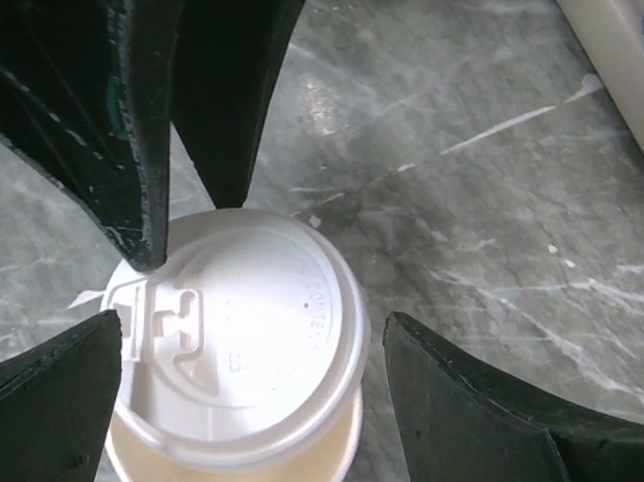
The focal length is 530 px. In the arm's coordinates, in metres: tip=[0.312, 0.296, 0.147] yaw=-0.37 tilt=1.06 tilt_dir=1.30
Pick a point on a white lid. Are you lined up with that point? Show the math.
White lid: at (244, 334)
Where the gripper would land if lowered vertically: (261, 326)
Offset right in the picture ~ -0.006 m
Offset up in the picture ~ -0.002 m
Picture right, in the arm's axes = (cos(yaw), sin(yaw)) = (cos(-0.37), sin(-0.37)) = (0.932, -0.362)
Picture up, in the arm's axes = (-sin(yaw), cos(yaw)) = (0.362, 0.932)
Move = offset right * picture right + offset up * picture up = -0.006 * (0.932, -0.362) + (-0.002) * (0.362, 0.932) = (-0.006, 0.000) m
Target = tip + move = (0.312, 0.296) + (-0.006, 0.000) = (0.306, 0.296) m
Length of the move = sqrt((-0.006)**2 + 0.000**2) = 0.006 m
Lined up (within 0.02 m)? 0.006 < 0.02, so yes
